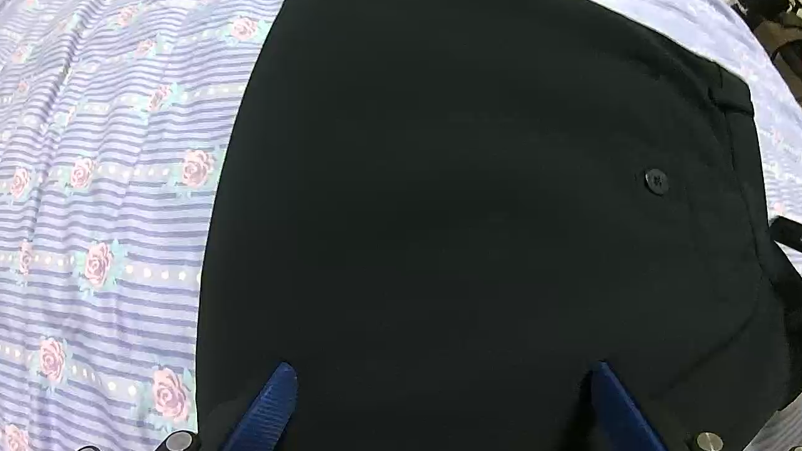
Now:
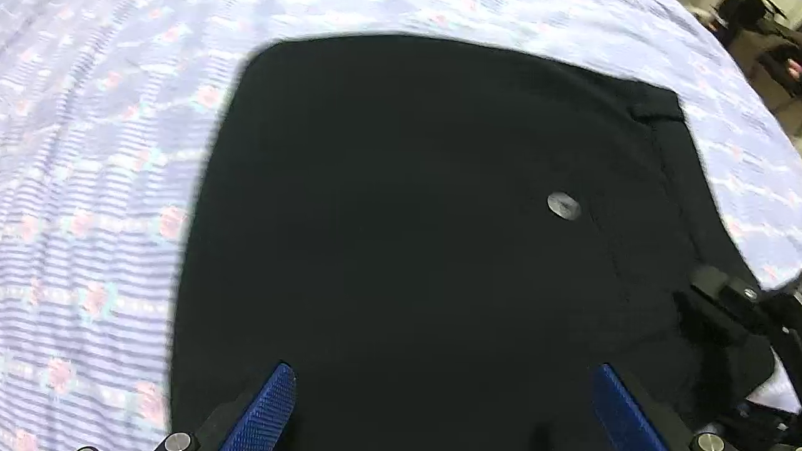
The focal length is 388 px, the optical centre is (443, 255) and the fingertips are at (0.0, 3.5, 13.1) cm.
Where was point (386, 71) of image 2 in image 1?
[459, 10]
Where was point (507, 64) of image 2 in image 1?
[588, 18]
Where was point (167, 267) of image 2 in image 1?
[190, 224]
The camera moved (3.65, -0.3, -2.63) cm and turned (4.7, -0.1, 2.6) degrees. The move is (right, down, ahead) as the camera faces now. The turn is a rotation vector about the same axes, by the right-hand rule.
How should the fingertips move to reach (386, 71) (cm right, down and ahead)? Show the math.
In image 1: (459, 10)
Lens distortion: too large to triangulate
Depth ~ 21.5 cm
Right of the camera ~ -3.5 cm
Down from the camera ~ -11.2 cm
From the fingertips = (right, down, depth) - fingertips = (-3.5, -11.2, 21.5) - (0.0, 3.5, 13.1) = (-3.5, -14.7, 8.4) cm
Between the fingers? no
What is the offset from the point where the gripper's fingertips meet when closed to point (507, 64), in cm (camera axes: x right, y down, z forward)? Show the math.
In image 1: (588, 18)
Lens distortion: too large to triangulate
Depth ~ 24.0 cm
Right of the camera ~ 4.3 cm
Down from the camera ~ -13.1 cm
From the fingertips = (right, down, depth) - fingertips = (4.3, -13.1, 24.0) - (0.0, 3.5, 13.1) = (4.3, -16.6, 10.9) cm
Between the fingers? no
